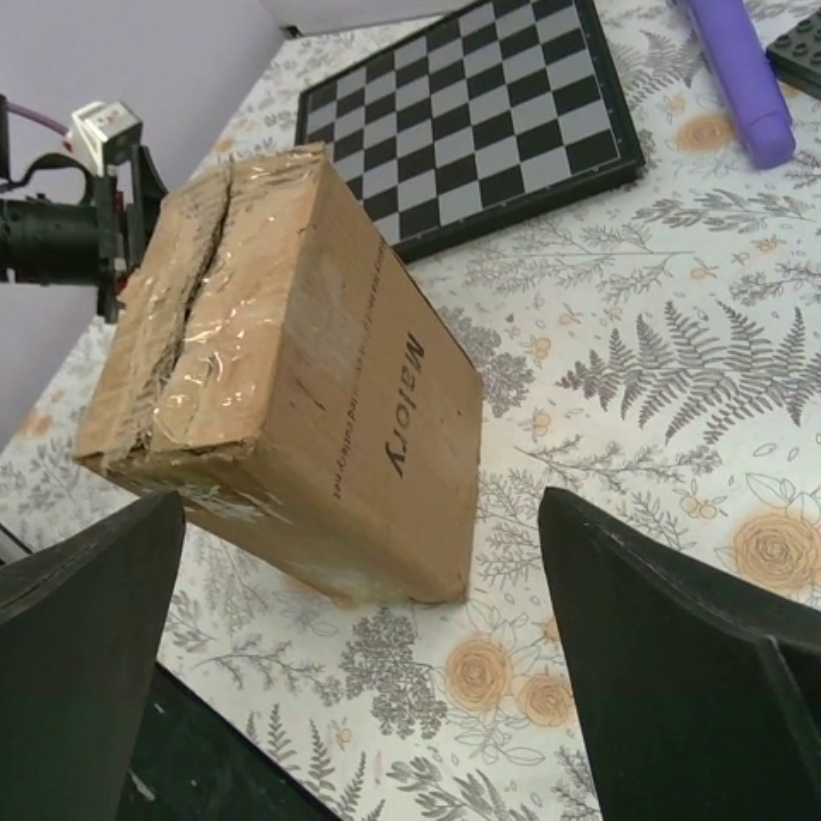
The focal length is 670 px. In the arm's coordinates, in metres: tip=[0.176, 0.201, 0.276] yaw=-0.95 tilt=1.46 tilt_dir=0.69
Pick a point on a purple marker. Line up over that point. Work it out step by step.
Purple marker: pixel (767, 106)
Going straight down, the gripper lands at: (617, 699)
Offset right in the picture ≈ 0.169 m
Offset up in the picture ≈ 0.343 m
Picture right, in the arm's axes = (cos(yaw), sin(yaw)) = (cos(-0.95), sin(-0.95)) = (0.582, -0.813)
Picture up, in the arm's axes = (-sin(yaw), cos(yaw)) = (0.813, 0.582)
Move = offset right * picture right + offset up * picture up = 0.169 * (0.582, -0.813) + 0.343 * (0.813, 0.582) = (0.377, 0.062) m
New position = tip + move = (0.176, 0.201) + (0.377, 0.062) = (0.553, 0.263) m
Distance to move = sqrt(0.377^2 + 0.062^2) = 0.382 m
Lined up before the move (within 0.02 m)? 0.382 >= 0.02, so no
